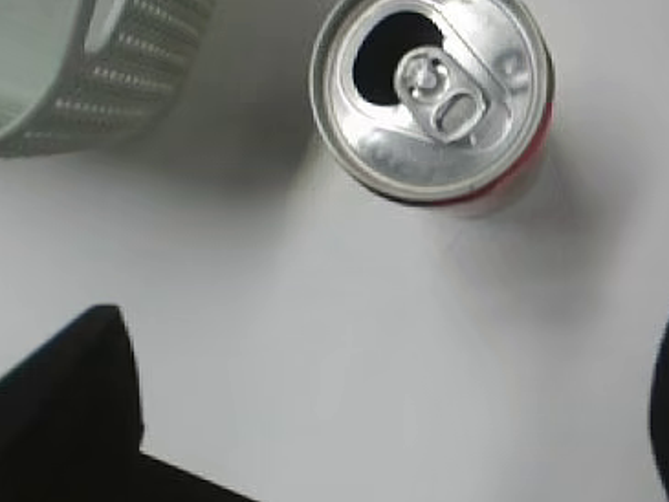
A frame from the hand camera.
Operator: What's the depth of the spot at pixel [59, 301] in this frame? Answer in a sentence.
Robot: The spot at pixel [59, 301] appears at a camera distance of 35.9 centimetres.
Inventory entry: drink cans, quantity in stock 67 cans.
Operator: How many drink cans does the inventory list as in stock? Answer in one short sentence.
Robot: The inventory lists 67 cans in stock.
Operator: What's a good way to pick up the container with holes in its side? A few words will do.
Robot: Gently grip its rim.
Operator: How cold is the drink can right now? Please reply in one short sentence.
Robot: I can't tell its temperature from a photo.
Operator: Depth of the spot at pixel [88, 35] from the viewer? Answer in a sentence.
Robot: The camera sees the spot at pixel [88, 35] at a depth of 22.0 centimetres.
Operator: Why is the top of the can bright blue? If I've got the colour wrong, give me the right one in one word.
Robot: Silver
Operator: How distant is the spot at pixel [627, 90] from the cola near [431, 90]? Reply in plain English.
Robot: Straight-line distance, the cola near [431, 90] to the spot at pixel [627, 90]: 14.9 centimetres.
